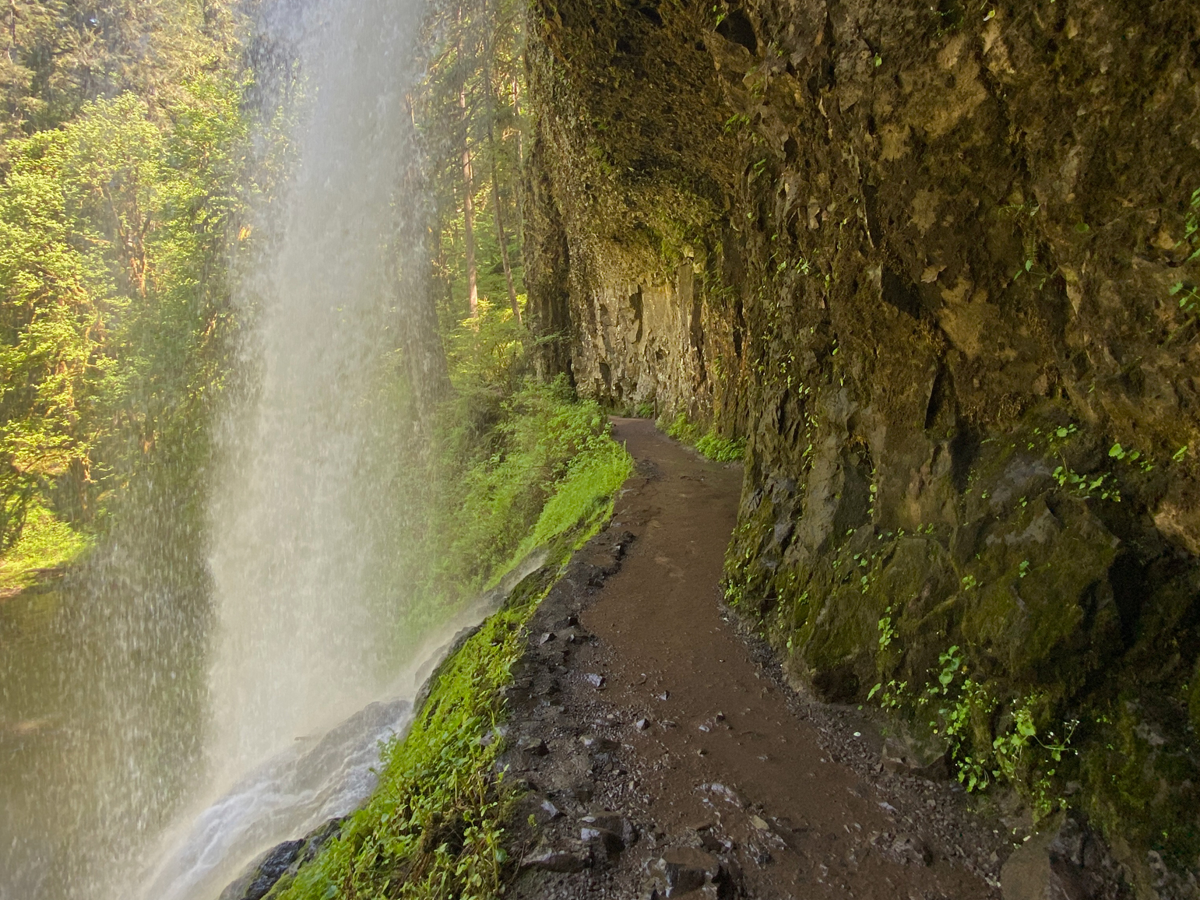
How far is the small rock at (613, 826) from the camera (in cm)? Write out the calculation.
Endpoints: (582, 816), (635, 840)
Real size ~ 26.4 cm
Size in pixels = sqrt((635 - 582)**2 + (840 - 816)**2) = 58 px
Focal length ~ 740 px
Distance from the camera = focal length * real size / size in pixels = 740 * 26.4 / 58 = 336.8 cm
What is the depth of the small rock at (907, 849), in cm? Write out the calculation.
Endpoints: (888, 852), (931, 852)
Real size ~ 18.8 cm
Size in pixels = 931 - 888 = 43 px
Distance from the camera = focal length * real size / size in pixels = 740 * 18.8 / 43 = 323.5 cm
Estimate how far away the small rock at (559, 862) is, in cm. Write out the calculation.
Endpoints: (521, 860), (589, 863)
Real size ~ 28.7 cm
Size in pixels = sqrt((589 - 521)**2 + (863 - 860)**2) = 68 px
Distance from the camera = focal length * real size / size in pixels = 740 * 28.7 / 68 = 312.3 cm
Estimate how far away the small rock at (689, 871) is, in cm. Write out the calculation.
Endpoints: (659, 871), (719, 871)
Real size ~ 25.0 cm
Size in pixels = 719 - 659 = 60 px
Distance from the camera = focal length * real size / size in pixels = 740 * 25.0 / 60 = 308.3 cm
